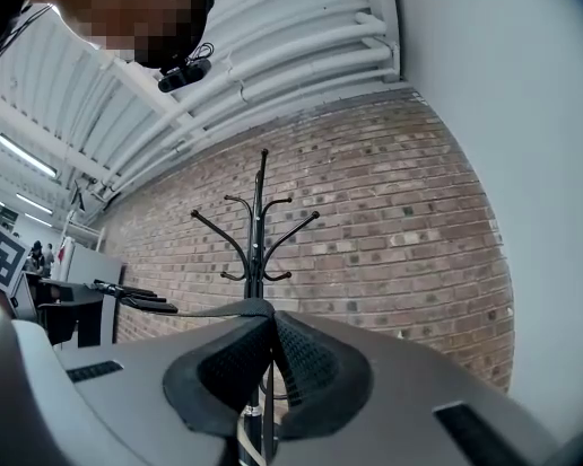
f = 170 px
<question>How far into the scene is the coat rack at column 260, row 229, counting from the camera in cm? No need to be exact. Answer in JSON.</question>
<answer>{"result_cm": 50}</answer>
<question>In this image, which is closer: the surface at column 305, row 210 or the surface at column 164, row 152? Answer in JSON.</question>
<answer>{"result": "surface at column 305, row 210"}</answer>
<question>Which lies at the greater depth: the surface at column 357, row 174 or the surface at column 310, row 144? Answer in JSON.</question>
<answer>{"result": "surface at column 310, row 144"}</answer>
<question>Tell me the distance from the camera to the surface at column 297, row 139. Report lengths in cm. No need to be exact. Answer in JSON.</question>
<answer>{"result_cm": 99}</answer>
<question>The surface at column 371, row 78 or the surface at column 399, row 304: which one is nearer the camera? Answer in JSON.</question>
<answer>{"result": "surface at column 399, row 304"}</answer>
<question>Measure how far the surface at column 164, row 152 and the surface at column 371, row 78 are from each other. Report lengths in cm. No need to be exact. Answer in JSON.</question>
<answer>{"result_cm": 192}</answer>
